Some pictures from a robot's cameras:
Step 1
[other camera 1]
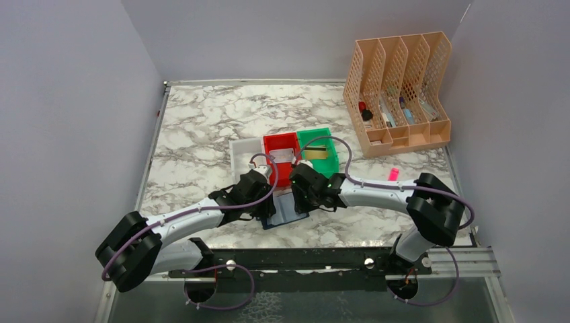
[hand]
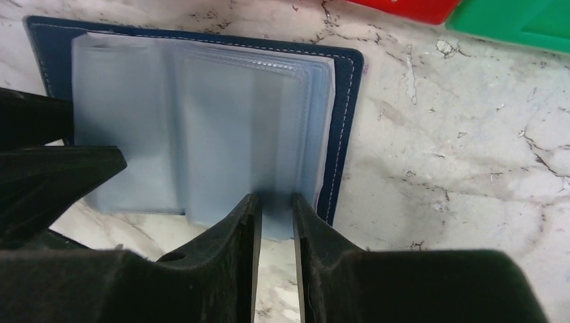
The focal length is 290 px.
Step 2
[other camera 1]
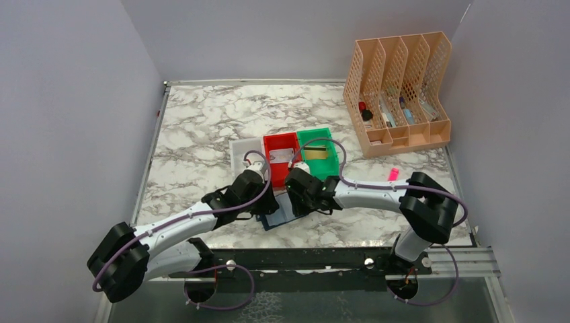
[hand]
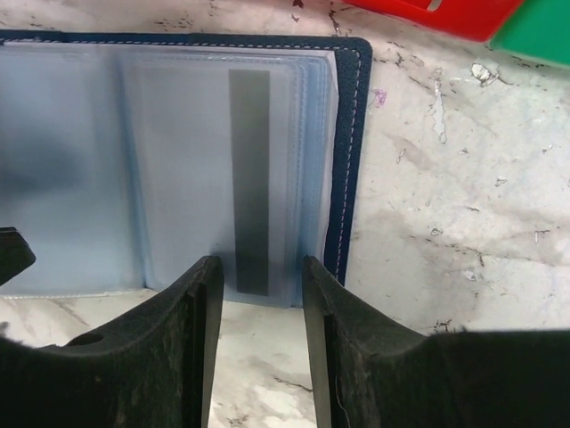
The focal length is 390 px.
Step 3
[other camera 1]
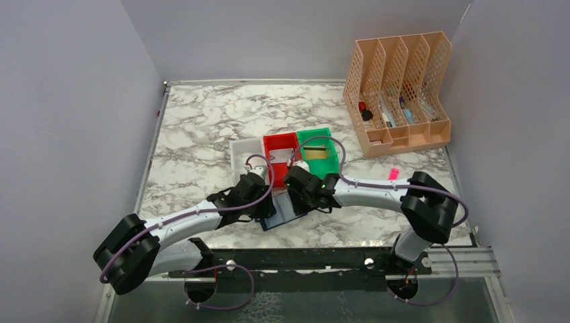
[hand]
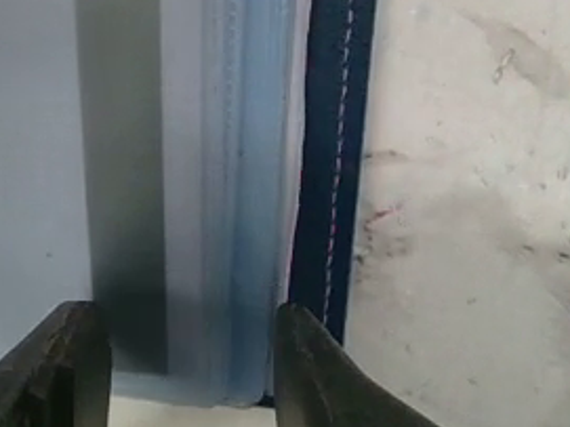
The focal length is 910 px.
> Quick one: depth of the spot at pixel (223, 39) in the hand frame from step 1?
About 129 mm.
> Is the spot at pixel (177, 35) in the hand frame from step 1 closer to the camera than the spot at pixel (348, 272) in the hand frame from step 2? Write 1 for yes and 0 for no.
1
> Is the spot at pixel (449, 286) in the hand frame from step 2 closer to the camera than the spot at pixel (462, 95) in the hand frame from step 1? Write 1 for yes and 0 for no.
0
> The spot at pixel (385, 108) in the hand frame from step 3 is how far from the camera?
About 146 mm.
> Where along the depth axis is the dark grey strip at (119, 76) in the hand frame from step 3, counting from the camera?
About 141 mm.
